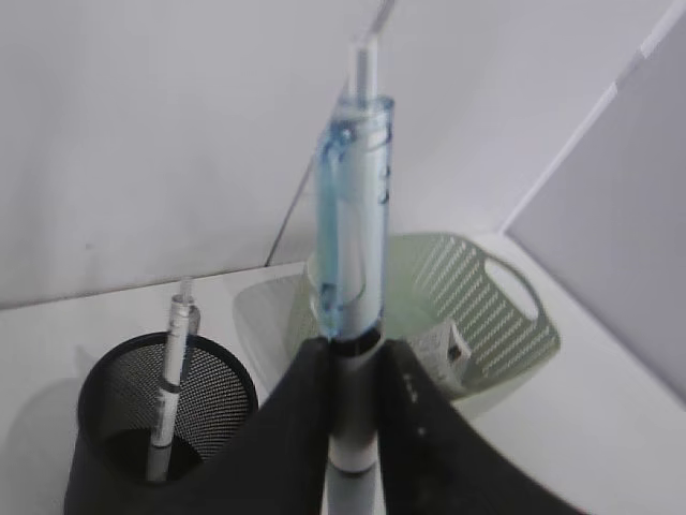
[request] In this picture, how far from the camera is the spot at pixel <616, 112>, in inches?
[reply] Approximately 23.9 in.
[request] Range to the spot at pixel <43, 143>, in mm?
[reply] Maybe 289 mm.
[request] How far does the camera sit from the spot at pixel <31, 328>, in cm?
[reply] I'd say 35.5 cm.
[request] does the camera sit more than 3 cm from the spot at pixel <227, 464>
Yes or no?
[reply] yes
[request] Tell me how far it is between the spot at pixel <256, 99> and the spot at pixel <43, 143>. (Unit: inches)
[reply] Best guess: 5.0 in.
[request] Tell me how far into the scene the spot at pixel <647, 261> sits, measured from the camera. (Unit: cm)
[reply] It's about 59.3 cm away.
